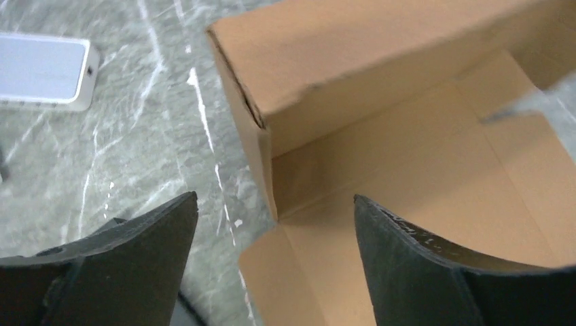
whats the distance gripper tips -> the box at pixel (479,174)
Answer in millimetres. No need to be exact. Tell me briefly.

Roughly 284 millimetres.

